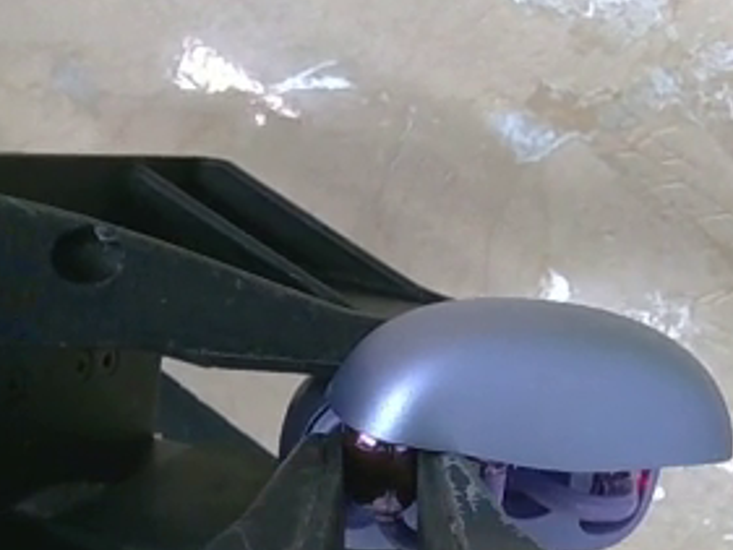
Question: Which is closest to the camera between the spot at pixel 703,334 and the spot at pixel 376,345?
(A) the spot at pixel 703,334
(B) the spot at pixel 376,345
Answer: (B) the spot at pixel 376,345

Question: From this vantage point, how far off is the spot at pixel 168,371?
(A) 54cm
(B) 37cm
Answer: (B) 37cm

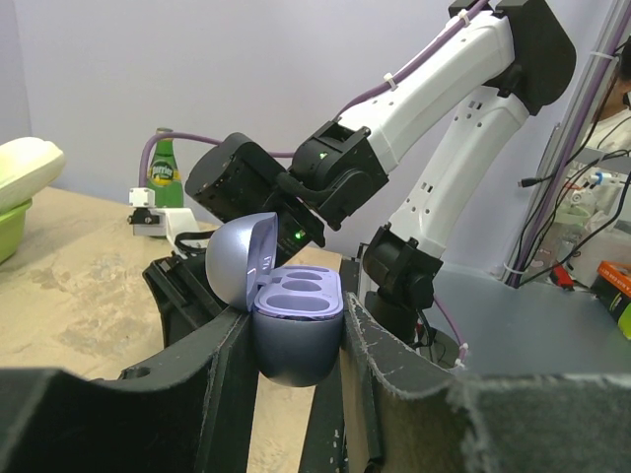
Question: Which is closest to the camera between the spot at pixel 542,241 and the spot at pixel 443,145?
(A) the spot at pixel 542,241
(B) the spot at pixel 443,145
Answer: (B) the spot at pixel 443,145

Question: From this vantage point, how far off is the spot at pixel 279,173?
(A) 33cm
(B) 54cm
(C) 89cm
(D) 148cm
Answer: (A) 33cm

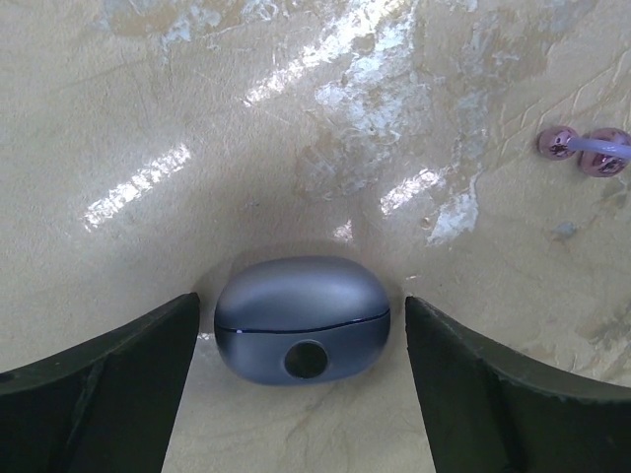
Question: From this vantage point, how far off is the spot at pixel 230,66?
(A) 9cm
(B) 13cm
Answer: (B) 13cm

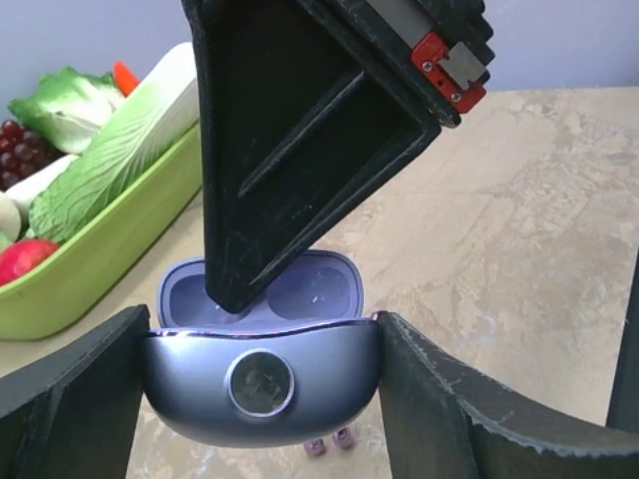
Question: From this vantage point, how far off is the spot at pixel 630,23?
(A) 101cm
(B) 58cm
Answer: (B) 58cm

